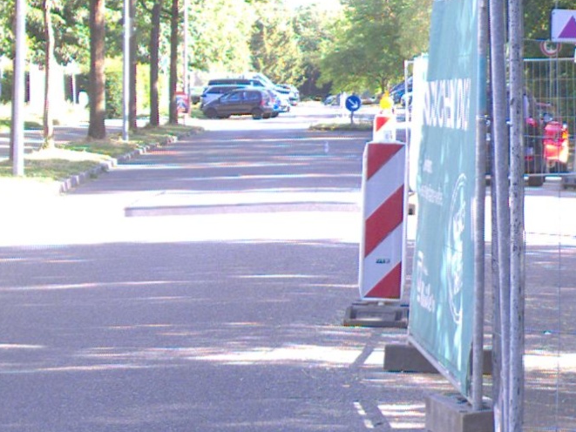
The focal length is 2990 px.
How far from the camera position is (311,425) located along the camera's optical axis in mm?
13561

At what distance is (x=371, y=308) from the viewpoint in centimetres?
2072

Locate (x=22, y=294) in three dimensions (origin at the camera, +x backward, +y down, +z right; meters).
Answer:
(-22.37, 0.58, -1.98)

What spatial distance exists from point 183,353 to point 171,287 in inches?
222

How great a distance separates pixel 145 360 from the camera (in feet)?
55.6

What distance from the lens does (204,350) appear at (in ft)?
57.4

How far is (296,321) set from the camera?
19.4 m

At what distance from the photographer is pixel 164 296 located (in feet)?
72.4

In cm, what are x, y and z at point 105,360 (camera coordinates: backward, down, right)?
(-1697, 81, -103)

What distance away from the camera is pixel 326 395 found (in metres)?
14.8

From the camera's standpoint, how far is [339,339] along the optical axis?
59.3 ft

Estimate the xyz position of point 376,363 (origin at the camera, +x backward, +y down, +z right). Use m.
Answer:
(-16.64, 0.82, 0.49)

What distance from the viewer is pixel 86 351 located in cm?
1754
